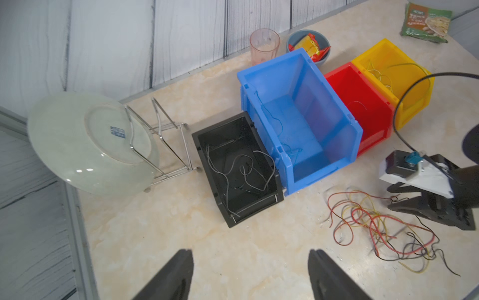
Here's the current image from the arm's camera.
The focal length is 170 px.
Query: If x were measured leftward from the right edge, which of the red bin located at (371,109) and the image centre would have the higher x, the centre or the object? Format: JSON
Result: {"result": "the centre"}
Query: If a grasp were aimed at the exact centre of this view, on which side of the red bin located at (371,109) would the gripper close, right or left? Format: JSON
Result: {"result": "left"}
